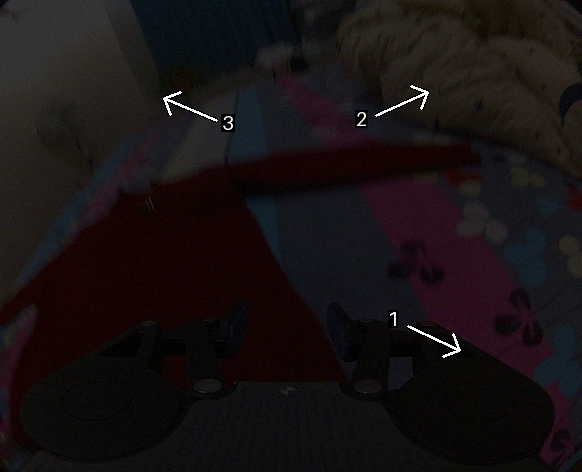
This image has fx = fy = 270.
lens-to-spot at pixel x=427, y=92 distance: 432 mm
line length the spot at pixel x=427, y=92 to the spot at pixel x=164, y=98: 2232 mm
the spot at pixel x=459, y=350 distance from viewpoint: 69 mm
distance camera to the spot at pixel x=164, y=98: 1939 mm
